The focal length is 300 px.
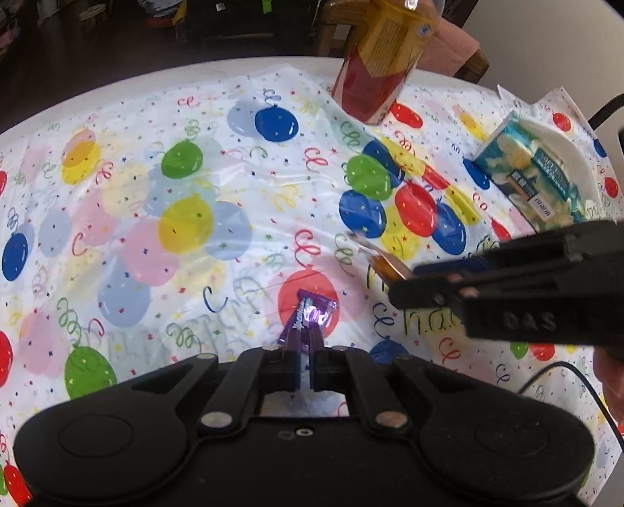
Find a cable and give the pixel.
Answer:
(583, 378)

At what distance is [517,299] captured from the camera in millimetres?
81

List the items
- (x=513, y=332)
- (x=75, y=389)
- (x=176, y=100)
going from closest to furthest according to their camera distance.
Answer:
(x=513, y=332), (x=75, y=389), (x=176, y=100)

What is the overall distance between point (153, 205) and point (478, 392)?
232 millimetres

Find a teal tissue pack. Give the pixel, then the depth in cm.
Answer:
[539,182], 26.0 cm

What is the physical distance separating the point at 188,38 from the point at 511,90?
1.721 m

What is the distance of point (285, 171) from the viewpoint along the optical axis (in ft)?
0.797

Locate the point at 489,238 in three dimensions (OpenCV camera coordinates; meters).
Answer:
(0.175, -0.016, 0.255)

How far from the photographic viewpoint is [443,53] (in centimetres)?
55.0

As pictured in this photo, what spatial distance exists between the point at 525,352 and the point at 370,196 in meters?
0.218

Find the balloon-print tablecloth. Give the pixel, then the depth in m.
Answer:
(153,194), 0.209 m

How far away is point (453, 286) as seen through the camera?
12.5cm

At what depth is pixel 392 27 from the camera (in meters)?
0.191

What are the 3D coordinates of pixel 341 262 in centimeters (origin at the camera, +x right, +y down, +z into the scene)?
(2.2, 0.6, 22.1)

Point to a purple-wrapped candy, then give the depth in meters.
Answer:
(310, 313), 0.198 meters

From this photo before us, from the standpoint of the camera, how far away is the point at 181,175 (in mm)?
221

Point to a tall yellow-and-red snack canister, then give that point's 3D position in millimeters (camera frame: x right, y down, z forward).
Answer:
[381,62], at (64, -175, 225)

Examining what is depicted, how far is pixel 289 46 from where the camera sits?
1.428 meters

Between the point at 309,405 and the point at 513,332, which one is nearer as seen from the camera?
the point at 513,332

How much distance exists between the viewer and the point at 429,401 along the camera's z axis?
6.4 cm

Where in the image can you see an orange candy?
(381,261)

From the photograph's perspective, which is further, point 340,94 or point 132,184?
point 340,94
